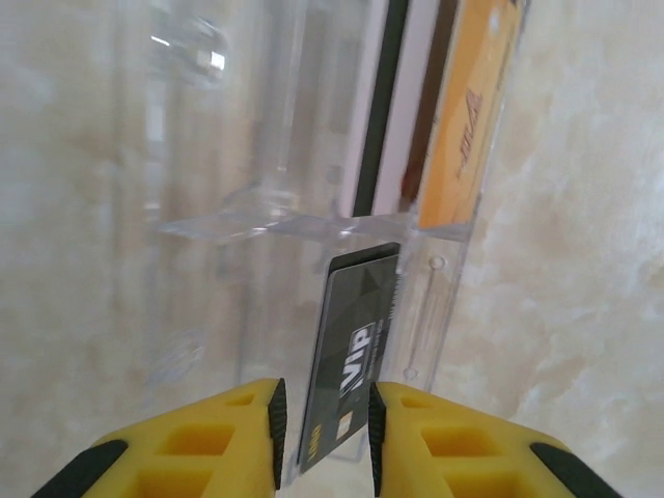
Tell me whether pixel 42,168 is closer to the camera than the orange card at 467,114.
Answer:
no
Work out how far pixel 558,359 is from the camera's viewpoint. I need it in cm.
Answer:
approximately 19.7 cm
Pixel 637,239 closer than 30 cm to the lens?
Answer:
yes
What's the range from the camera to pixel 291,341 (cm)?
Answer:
approximately 22.6 cm
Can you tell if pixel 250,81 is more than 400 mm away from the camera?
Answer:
no
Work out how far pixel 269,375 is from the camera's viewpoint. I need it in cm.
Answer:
approximately 23.4 cm
